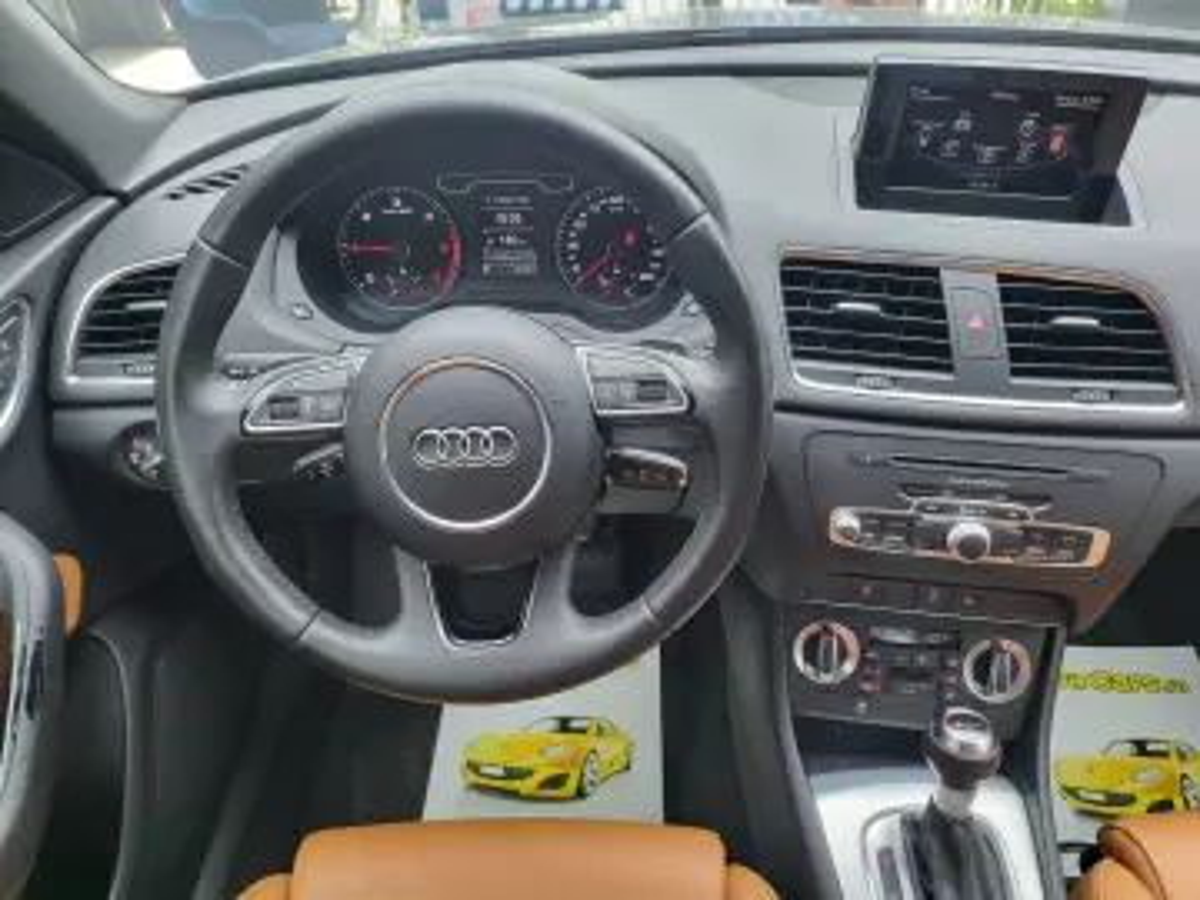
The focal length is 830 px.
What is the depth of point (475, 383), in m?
0.485
